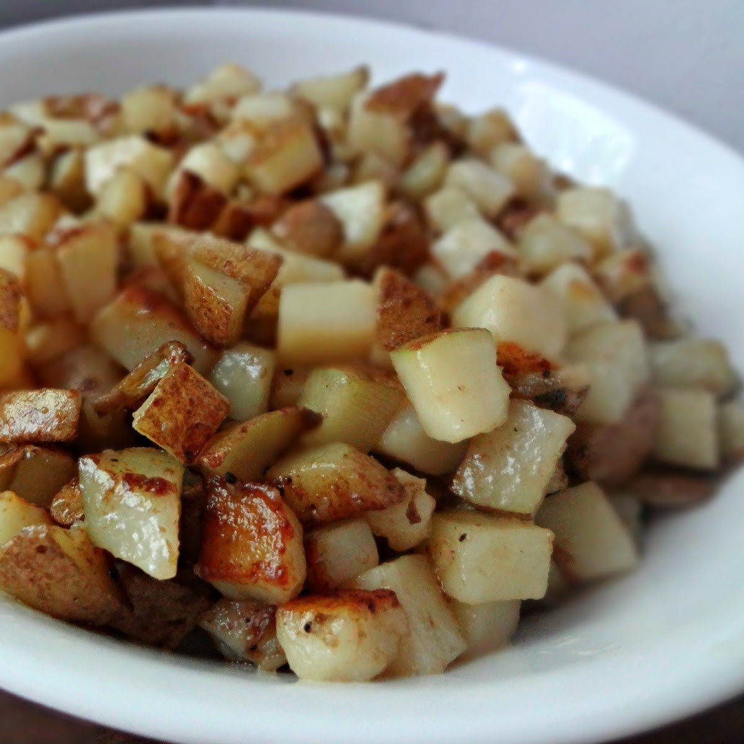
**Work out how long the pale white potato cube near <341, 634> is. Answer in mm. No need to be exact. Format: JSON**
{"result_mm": 17}

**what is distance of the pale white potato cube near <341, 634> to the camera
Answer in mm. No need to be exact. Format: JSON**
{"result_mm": 162}

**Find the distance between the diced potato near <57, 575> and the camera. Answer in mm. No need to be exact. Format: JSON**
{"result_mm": 166}

